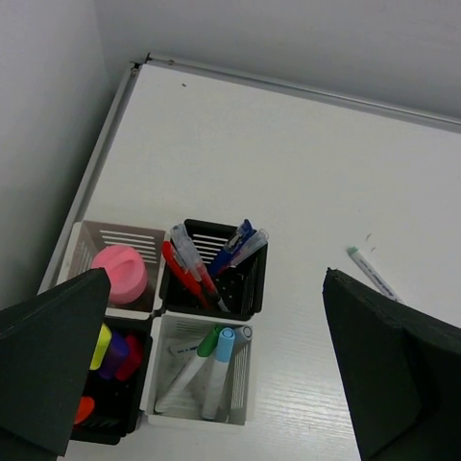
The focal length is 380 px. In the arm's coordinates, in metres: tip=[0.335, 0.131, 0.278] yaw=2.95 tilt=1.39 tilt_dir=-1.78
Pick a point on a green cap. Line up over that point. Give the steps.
Green cap: at (207, 346)
Spot straight below the gripper: (198, 367)
Gap right in the image ≈ 0.007 m
Gap up in the image ≈ 0.013 m
Image right, in the arm's axes = (cos(yaw), sin(yaw)) = (cos(2.95), sin(2.95)) = (-0.982, 0.190)
Image up, in the arm's axes = (-sin(yaw), cos(yaw)) = (-0.190, -0.982)
Move = gap right × image right + gap up × image up = 0.007 × (-0.982, 0.190) + 0.013 × (-0.190, -0.982) = (-0.009, -0.011) m
Goal = tip + move = (0.335, 0.131) + (-0.009, -0.011) = (0.326, 0.120) m
Distance to move = √((-0.009)² + (-0.011)²) = 0.014 m
Lined up to begin with (within 0.02 m)? 0.014 < 0.02, so yes
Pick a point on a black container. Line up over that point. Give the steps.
Black container: at (230, 285)
Spot straight below the gripper: (198, 367)
Gap right in the image ≈ 0.035 m
Gap up in the image ≈ 0.099 m
Image right, in the arm's axes = (cos(yaw), sin(yaw)) = (cos(2.95), sin(2.95)) = (-0.982, 0.190)
Image up, in the arm's axes = (-sin(yaw), cos(yaw)) = (-0.190, -0.982)
Move = gap right × image right + gap up × image up = 0.035 × (-0.982, 0.190) + 0.099 × (-0.190, -0.982) = (-0.053, -0.091) m
Goal = tip + move = (0.335, 0.131) + (-0.053, -0.091) = (0.282, 0.040) m
Distance to move = √((-0.053)² + (-0.091)²) = 0.105 m
Lined up to begin with (within 0.02 m)? 0.105 ≥ 0.02, so no
